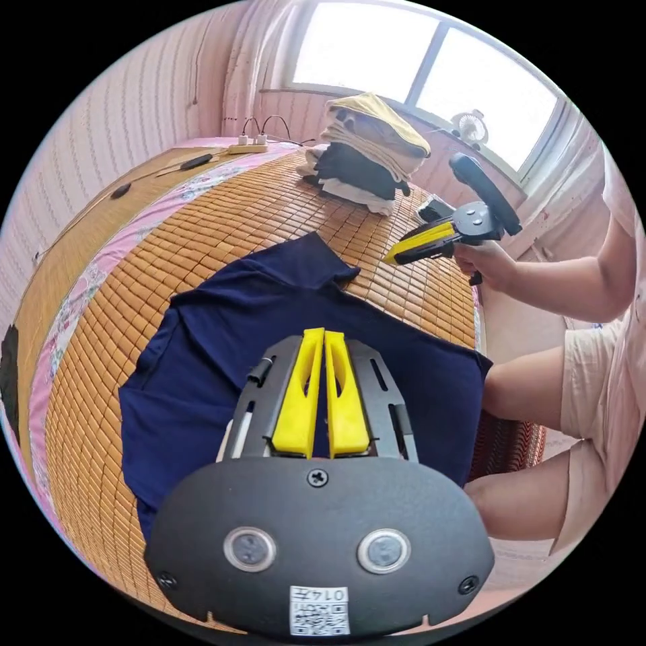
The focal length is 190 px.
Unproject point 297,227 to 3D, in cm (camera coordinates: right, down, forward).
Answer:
(-7.6, -26.3, 45.1)

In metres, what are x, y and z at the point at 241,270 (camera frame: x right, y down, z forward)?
(-0.165, -0.111, 0.338)

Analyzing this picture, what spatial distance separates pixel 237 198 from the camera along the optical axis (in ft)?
1.59

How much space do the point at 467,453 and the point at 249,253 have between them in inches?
24.94

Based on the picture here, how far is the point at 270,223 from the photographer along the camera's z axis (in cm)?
44.3

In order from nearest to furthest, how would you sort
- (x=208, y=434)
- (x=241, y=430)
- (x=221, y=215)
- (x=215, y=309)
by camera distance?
(x=241, y=430) → (x=208, y=434) → (x=215, y=309) → (x=221, y=215)

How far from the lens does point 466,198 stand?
113.4 centimetres

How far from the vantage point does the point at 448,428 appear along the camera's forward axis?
0.940 feet

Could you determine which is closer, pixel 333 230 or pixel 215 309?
pixel 215 309

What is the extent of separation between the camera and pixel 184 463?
0.613ft

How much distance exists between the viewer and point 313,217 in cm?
48.6

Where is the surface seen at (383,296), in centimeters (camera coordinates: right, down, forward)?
(12.0, -6.8, 39.0)

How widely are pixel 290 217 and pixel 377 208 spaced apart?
27.9 centimetres

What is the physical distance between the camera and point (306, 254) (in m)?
0.40

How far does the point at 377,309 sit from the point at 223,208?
20.78 inches

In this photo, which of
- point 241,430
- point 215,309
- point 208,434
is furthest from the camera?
point 215,309

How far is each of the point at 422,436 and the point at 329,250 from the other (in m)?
0.42

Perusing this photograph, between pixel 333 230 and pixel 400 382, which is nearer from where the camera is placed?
pixel 400 382

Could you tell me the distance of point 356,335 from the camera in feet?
1.07

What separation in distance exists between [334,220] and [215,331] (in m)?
0.43

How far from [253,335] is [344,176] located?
565 millimetres

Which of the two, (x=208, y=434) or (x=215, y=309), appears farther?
(x=215, y=309)

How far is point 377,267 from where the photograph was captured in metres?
0.43
